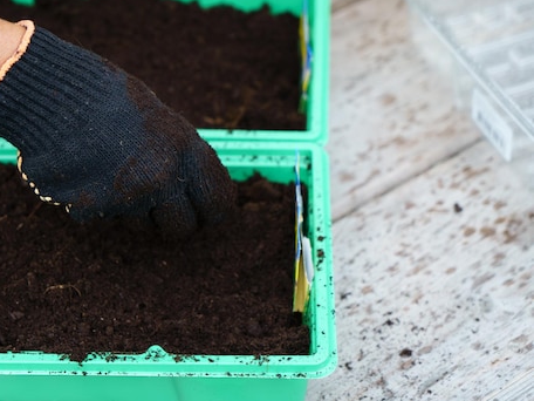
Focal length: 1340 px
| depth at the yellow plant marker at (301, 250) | 90.5 cm. |
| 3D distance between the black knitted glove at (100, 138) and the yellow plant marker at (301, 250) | 16.5 cm. |
